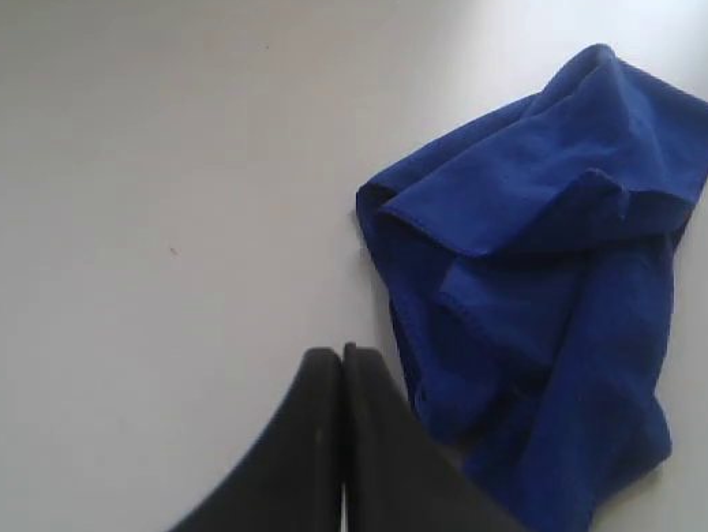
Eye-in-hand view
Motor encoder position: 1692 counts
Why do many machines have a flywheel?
A flywheel stores rotational energy and helps keep the machine's speed steady.
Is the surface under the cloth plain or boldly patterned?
Plain, with a few tiny specks
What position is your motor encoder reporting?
1692 counts
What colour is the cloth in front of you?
Dark blue
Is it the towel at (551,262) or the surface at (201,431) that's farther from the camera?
towel at (551,262)
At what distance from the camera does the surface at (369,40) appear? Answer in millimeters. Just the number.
505
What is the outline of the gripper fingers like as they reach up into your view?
Tapered, narrowing towards the top
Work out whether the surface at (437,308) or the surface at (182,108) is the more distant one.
surface at (182,108)
